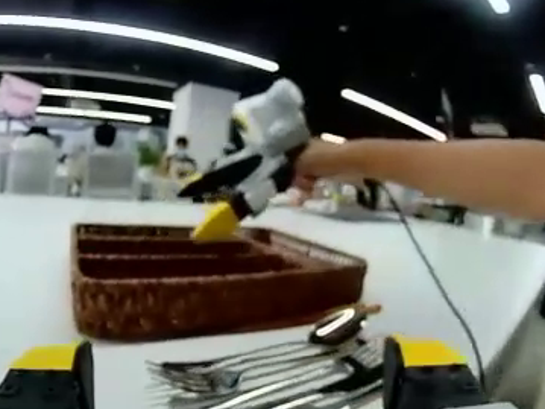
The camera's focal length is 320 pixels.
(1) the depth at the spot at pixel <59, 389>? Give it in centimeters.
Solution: The depth is 6.4 centimeters.
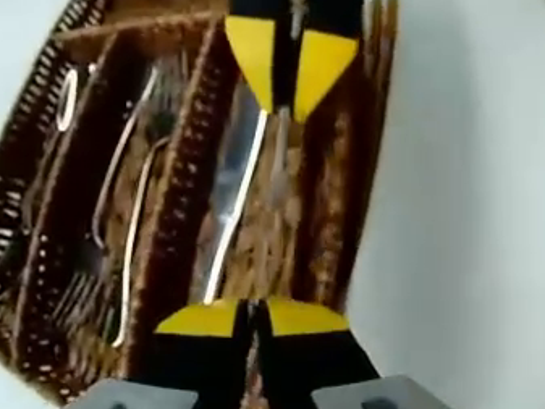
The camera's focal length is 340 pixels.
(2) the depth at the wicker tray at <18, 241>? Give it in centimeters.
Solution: The depth is 21.7 centimeters.
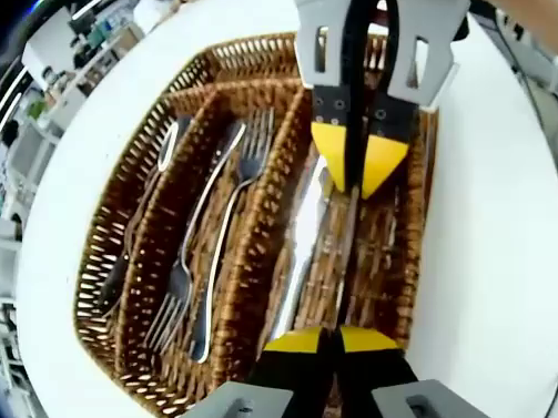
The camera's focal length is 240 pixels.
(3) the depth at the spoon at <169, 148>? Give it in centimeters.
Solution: The depth is 20.1 centimeters.
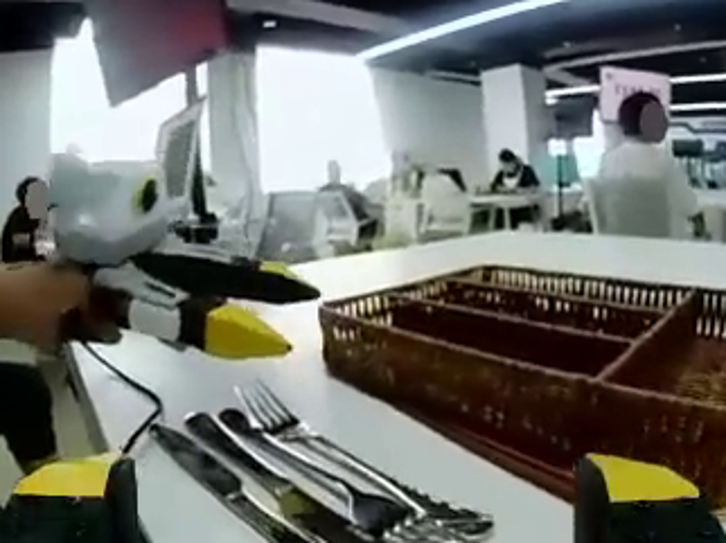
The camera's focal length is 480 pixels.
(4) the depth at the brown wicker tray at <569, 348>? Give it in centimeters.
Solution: The depth is 31.2 centimeters.
